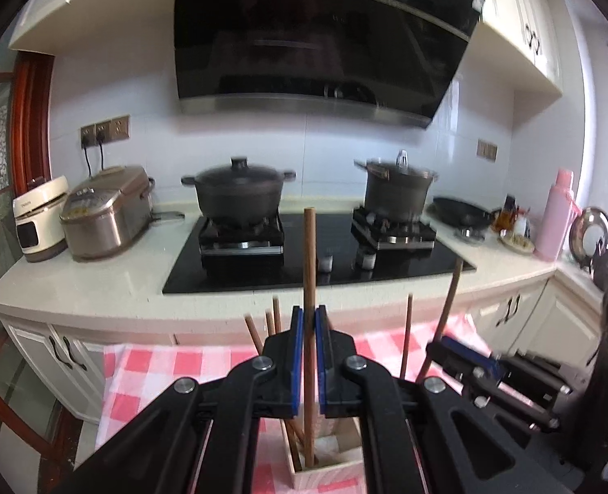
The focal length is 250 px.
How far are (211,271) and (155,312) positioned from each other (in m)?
0.16

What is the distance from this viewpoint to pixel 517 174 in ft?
3.31

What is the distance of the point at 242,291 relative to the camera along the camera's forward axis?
0.48 meters

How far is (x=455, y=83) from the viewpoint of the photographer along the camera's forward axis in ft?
2.73

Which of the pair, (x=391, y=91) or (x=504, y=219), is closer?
(x=391, y=91)

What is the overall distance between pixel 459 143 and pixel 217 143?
3.550 ft

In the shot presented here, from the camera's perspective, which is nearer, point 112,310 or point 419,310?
point 112,310

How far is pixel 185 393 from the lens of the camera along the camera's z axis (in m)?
0.06

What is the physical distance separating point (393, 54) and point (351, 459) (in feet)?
3.03

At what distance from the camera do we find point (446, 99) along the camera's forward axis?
34.17 inches

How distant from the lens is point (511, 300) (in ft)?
2.16

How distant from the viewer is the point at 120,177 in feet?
1.84

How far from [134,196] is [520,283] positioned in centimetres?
121.7

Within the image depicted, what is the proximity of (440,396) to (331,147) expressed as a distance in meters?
0.95

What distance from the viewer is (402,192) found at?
2.104 ft

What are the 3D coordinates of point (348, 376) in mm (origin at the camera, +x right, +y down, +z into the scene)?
(15, 43, 76)

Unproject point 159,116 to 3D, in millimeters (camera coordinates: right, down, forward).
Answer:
(-528, -477, 720)

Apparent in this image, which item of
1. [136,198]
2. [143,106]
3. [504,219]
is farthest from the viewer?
[504,219]

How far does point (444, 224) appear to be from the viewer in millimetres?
944

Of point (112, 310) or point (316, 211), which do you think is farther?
point (316, 211)

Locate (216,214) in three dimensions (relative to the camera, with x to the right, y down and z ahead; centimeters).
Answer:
(-21.1, -7.9, 58.2)

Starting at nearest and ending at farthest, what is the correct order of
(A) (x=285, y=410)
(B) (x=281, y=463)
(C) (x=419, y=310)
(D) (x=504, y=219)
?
(A) (x=285, y=410), (B) (x=281, y=463), (C) (x=419, y=310), (D) (x=504, y=219)

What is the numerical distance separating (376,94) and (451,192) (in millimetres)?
663
